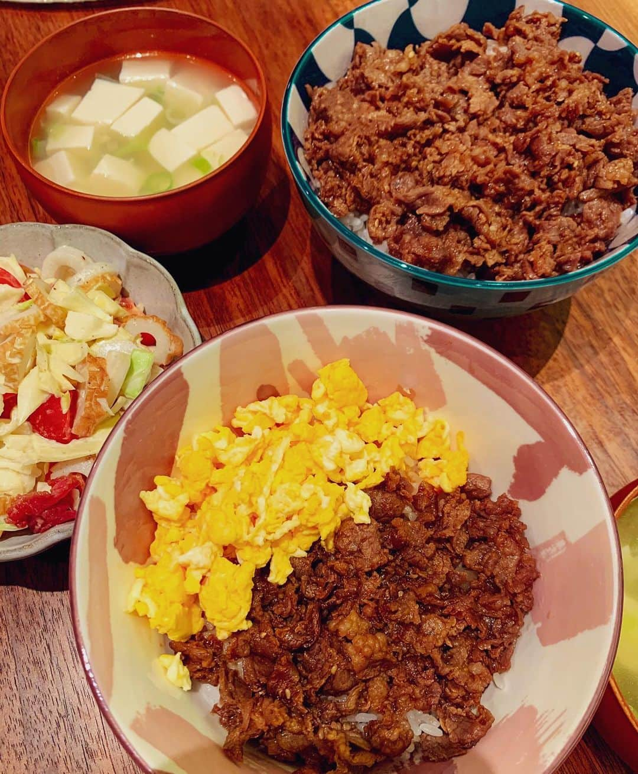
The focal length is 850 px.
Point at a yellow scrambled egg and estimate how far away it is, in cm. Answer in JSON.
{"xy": [276, 494], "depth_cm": 26.4}
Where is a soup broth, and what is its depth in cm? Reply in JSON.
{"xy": [141, 125], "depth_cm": 35.4}
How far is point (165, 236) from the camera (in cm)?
32.2
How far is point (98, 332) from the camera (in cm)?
30.8
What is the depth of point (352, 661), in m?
0.253
